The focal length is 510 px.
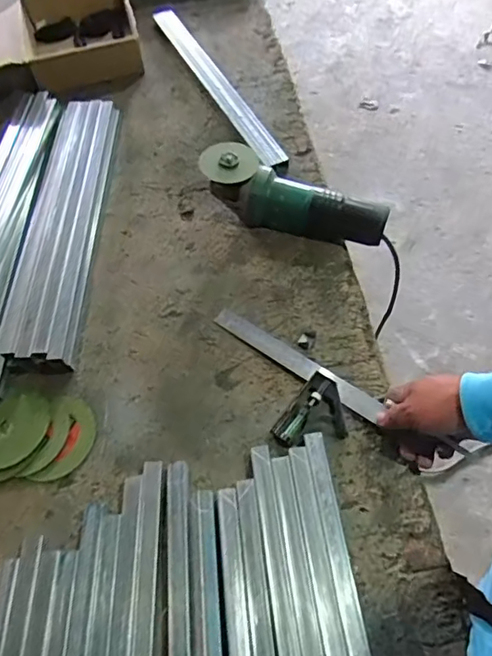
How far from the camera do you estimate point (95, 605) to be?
49.7 cm

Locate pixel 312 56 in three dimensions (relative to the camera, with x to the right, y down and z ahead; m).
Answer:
(0.288, -1.168, 2.168)

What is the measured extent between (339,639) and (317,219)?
0.502m

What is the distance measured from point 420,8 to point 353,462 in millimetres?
2442

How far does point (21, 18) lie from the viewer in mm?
1005

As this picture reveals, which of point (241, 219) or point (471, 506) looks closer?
point (241, 219)

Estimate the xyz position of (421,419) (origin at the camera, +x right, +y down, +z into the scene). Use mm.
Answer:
(178, 92, 517)

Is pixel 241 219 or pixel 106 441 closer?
pixel 106 441

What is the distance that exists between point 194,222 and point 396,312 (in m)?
0.873

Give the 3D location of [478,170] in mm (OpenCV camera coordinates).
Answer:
(809, -550, 1753)

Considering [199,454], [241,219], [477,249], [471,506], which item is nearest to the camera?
[199,454]

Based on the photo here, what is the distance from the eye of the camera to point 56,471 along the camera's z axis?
0.593m

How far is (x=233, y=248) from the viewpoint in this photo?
2.435ft

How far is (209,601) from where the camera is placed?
49.7 centimetres

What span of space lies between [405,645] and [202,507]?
22.9cm

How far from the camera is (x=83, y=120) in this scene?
0.858m

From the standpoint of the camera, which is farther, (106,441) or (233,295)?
(233,295)

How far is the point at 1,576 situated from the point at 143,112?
76.2cm

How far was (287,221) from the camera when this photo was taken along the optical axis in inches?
28.79

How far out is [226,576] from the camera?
1.666 feet

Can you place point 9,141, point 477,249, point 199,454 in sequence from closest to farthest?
point 199,454, point 9,141, point 477,249

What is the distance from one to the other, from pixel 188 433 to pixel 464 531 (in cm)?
87.1

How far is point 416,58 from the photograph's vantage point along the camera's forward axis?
211.7 cm
